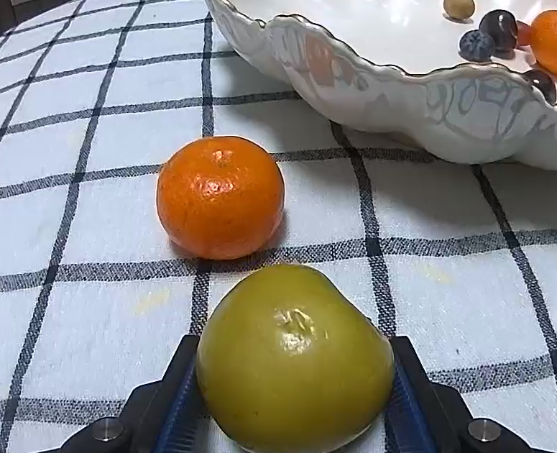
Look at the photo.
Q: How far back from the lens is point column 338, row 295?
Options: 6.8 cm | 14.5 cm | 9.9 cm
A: 9.9 cm
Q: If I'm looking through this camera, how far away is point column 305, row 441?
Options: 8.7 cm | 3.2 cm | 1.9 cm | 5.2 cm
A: 8.7 cm
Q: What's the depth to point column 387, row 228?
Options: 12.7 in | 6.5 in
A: 6.5 in
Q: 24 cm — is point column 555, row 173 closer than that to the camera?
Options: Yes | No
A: Yes
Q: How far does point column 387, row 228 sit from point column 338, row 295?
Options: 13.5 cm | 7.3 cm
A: 7.3 cm
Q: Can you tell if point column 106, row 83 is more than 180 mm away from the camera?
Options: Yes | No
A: Yes
